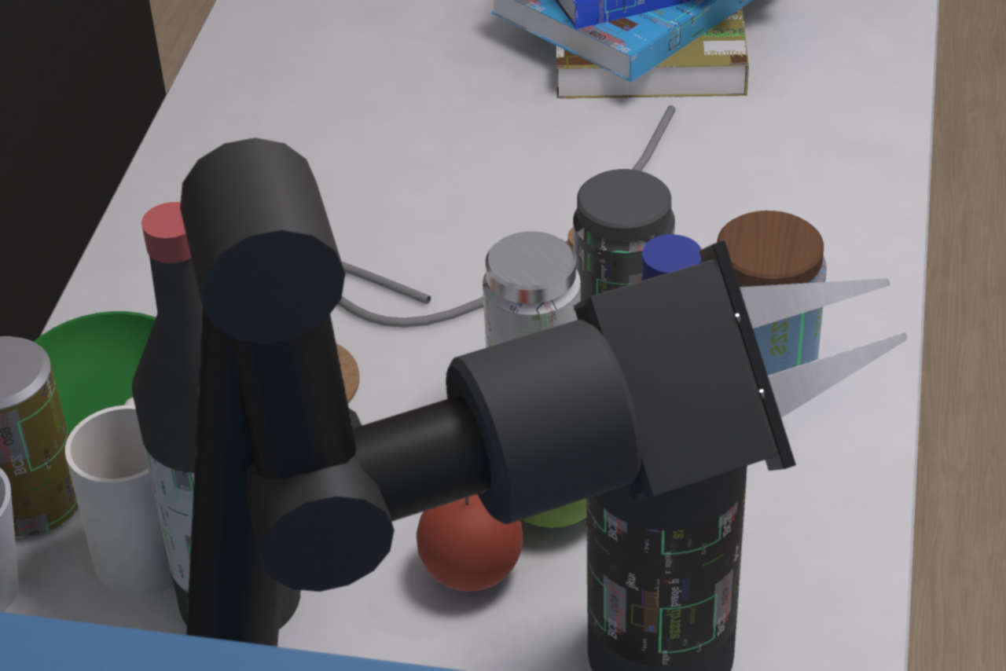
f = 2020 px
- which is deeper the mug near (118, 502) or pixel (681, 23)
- pixel (681, 23)
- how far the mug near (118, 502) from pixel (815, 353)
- 48 centimetres
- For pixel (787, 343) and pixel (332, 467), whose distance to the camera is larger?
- pixel (787, 343)
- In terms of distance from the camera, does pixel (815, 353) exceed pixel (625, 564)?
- yes
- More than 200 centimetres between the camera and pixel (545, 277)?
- no
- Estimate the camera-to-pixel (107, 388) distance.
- 140 centimetres
